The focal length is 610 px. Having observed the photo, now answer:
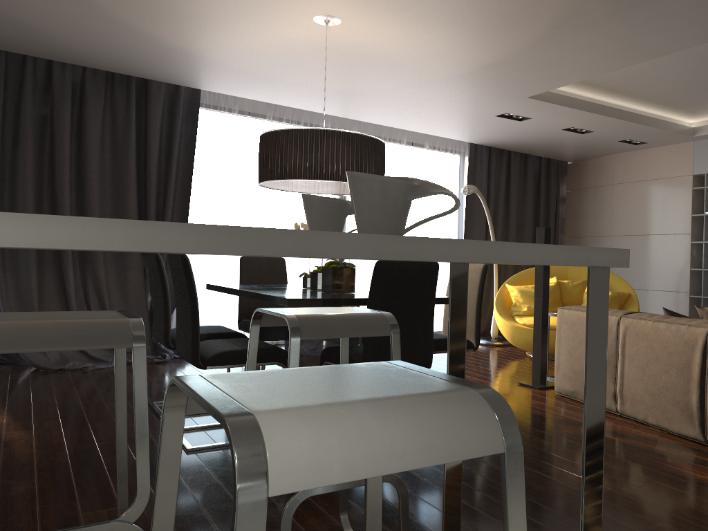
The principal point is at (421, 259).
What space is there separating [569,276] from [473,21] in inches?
151

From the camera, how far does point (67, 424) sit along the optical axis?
3359 millimetres

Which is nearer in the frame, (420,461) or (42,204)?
(420,461)

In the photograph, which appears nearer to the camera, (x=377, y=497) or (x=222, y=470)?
(x=377, y=497)

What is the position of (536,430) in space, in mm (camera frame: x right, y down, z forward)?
(675, 996, 3545)

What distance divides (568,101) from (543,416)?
3290 mm

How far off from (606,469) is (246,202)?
15.5ft

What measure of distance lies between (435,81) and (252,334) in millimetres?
3757

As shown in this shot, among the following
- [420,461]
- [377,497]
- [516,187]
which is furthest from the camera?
[516,187]

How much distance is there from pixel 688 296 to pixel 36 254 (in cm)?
673

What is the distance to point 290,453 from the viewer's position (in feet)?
1.91

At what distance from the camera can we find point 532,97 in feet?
18.4

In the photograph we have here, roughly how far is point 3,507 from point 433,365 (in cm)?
381

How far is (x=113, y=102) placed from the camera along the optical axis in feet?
17.9

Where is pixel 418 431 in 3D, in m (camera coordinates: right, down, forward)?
(0.00, 0.19, 0.66)

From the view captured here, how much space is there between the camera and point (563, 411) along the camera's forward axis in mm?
4021

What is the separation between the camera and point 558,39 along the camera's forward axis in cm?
414

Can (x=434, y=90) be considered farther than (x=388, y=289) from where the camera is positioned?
Yes

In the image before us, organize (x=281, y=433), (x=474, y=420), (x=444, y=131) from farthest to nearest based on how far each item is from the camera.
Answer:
1. (x=444, y=131)
2. (x=474, y=420)
3. (x=281, y=433)

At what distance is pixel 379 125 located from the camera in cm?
747

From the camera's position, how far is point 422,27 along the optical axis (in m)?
3.99

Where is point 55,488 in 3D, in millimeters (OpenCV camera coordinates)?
(-1474, 924, 2454)

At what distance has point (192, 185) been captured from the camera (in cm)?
605
